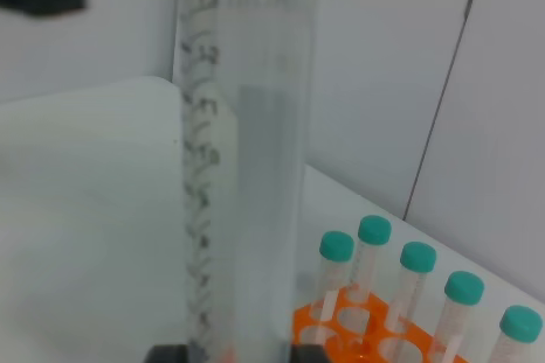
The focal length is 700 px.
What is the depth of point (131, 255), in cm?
61.5
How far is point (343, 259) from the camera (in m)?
0.455
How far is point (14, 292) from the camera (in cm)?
55.6
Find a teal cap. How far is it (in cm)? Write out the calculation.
Position in the image: (521, 323)
Endpoints: (514, 339), (529, 308)
Apparent size = √((529 - 514)² + (339 - 308)²) = 34 px
Real size ≈ 2.1 cm
Distance from the camera = focal length · real size / apparent size = 700 · 2.1 / 34 = 43.2 cm
